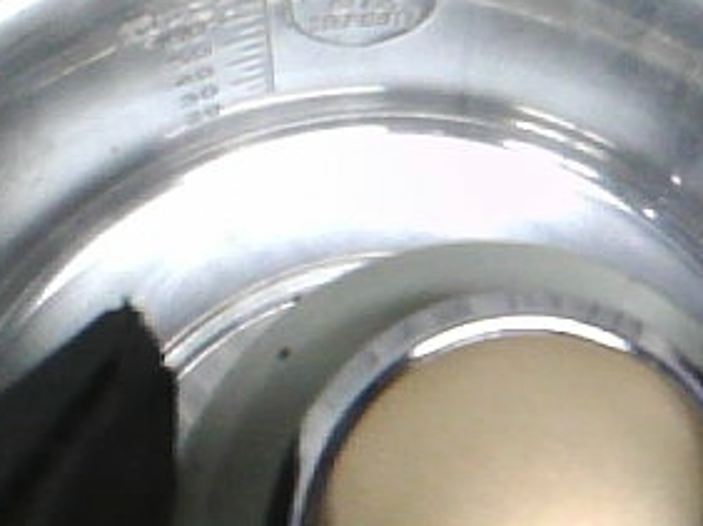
Depth estimate for the point at [512, 430], please. I need it in mm.
103 mm
Depth estimate for the point at [86, 76], please. I need it in mm.
202 mm
Depth estimate for the point at [103, 365], please. I need it in mm.
103 mm
Depth estimate for the point at [537, 193], please. I need it in mm.
234 mm
Depth estimate for the point at [681, 26], please. I need it in mm.
200 mm
